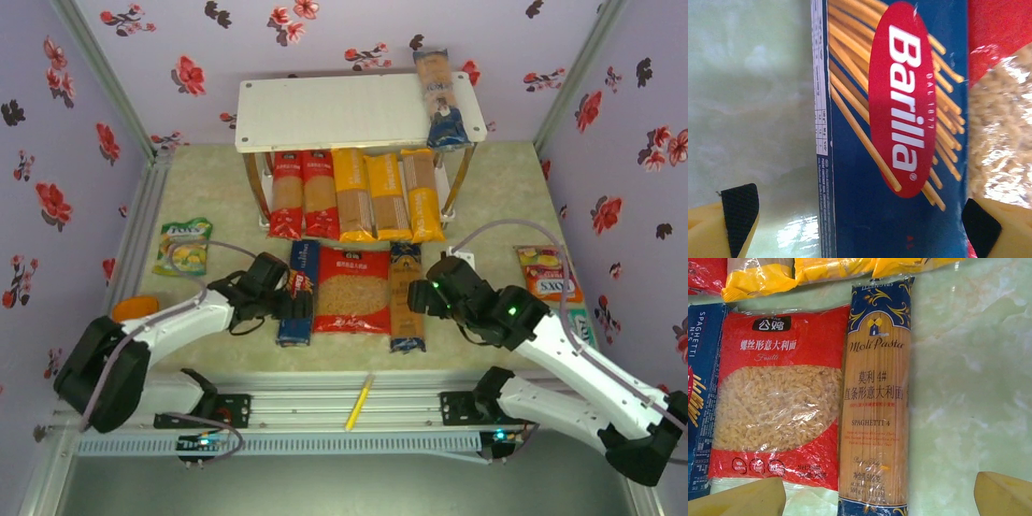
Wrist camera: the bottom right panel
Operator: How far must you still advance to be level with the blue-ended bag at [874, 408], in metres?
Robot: 0.146 m.
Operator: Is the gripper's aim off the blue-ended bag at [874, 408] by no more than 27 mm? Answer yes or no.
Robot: No.
